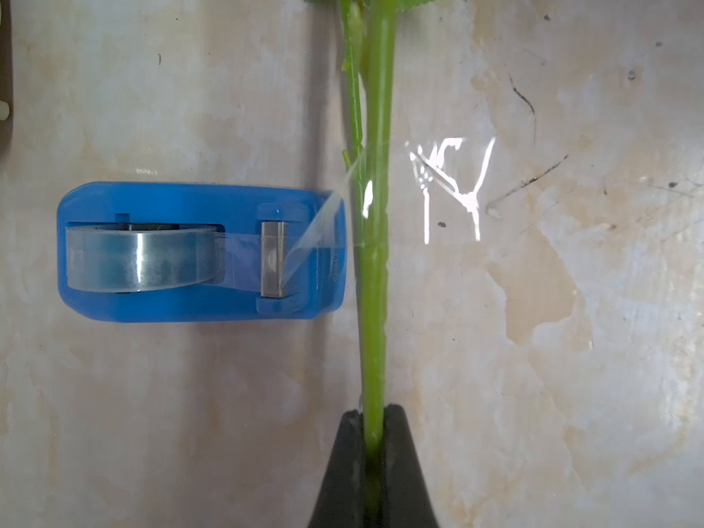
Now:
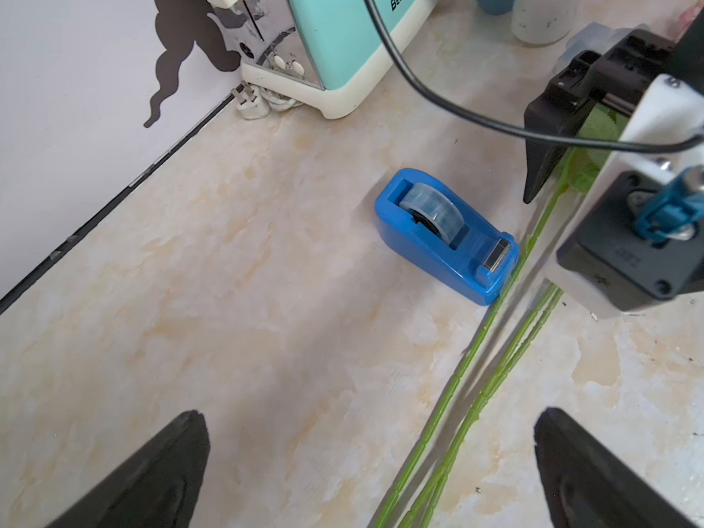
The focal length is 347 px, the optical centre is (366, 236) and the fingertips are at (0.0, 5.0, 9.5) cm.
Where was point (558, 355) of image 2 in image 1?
[474, 315]
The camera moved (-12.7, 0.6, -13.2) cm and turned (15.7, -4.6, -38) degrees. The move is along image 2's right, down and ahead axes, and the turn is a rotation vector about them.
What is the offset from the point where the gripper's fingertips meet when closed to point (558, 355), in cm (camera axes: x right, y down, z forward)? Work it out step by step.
In image 1: (474, 315)
Lens distortion: small
Corrected for the turn = (474, 315) rotated by (-15.7, 4.6, 38) degrees = (403, 492)
Disparity in x = 403 - 558 = -155 px
Pixels from centre = 403 - 366 = 37 px
Depth = (focal length * move right - pixels from centre * move ahead) / disparity = (347 * (-12.7) - 37 * (-13.2)) / (-155) = (-4406.9 - (-488.4)) / (-155) = -3918.5 / (-155) = 25.3 cm
Right of the camera: about 13.9 cm
Down from the camera: about 8.2 cm
From the fingertips = (right, down, depth) - fingertips = (13.9, 8.2, 25.3) - (0.0, 5.0, 9.5) = (13.9, 3.2, 15.8) cm
Is that point where the fingertips would close? no
